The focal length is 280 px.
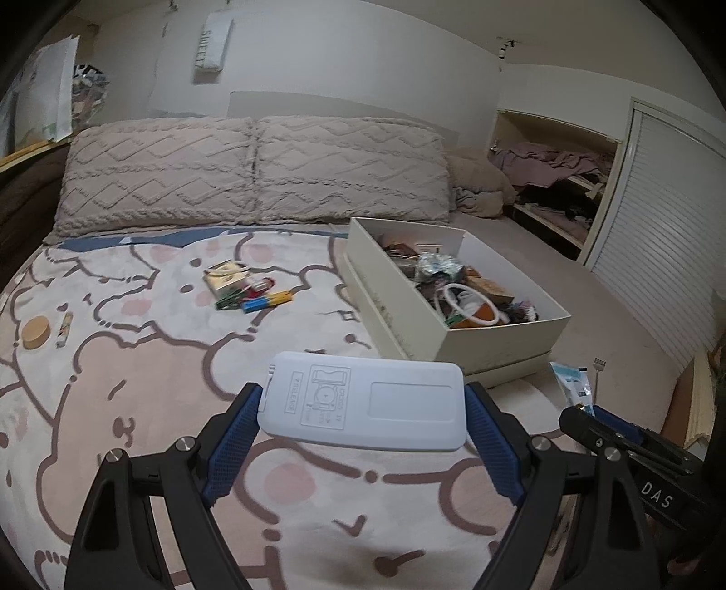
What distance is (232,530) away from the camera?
156 mm

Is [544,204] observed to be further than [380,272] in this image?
Yes

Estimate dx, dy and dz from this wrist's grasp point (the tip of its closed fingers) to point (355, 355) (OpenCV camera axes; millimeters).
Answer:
(-6, 21, 224)

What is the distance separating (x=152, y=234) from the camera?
0.560 meters

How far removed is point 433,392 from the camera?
0.101 meters

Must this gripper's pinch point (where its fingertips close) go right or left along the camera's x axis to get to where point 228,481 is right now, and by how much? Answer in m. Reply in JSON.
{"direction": "left", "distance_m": 0.042}

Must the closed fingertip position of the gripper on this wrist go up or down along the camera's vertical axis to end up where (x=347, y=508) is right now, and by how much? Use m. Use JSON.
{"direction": "down", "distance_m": 0.133}

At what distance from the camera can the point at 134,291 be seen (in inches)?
14.28

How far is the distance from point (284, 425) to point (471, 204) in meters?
1.253

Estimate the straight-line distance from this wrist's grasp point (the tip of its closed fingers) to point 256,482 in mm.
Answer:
161

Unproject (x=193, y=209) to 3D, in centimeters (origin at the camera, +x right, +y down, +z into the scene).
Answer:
(-43.7, -26.7, 60.2)

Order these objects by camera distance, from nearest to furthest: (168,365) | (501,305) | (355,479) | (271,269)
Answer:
1. (355,479)
2. (168,365)
3. (501,305)
4. (271,269)

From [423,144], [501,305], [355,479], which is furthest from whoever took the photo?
[423,144]

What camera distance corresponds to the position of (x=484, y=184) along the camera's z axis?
1103mm

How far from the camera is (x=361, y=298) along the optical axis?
1.379 feet

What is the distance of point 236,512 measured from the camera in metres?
0.170

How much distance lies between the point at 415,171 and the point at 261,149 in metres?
0.510

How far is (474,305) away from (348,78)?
120.9cm

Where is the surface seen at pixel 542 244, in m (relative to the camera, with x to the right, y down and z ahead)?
(0.818, -0.301, 1.030)

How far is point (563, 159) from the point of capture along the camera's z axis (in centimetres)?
93.1

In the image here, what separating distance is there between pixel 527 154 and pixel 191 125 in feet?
4.806

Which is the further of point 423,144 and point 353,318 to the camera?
point 423,144

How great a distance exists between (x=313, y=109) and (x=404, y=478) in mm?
1332

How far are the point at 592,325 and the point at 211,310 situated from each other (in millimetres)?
874

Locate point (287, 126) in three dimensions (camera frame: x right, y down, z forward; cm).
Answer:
(-22.7, -58.2, 71.5)

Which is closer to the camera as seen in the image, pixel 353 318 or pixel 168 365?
pixel 168 365

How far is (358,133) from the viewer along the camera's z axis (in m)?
0.776
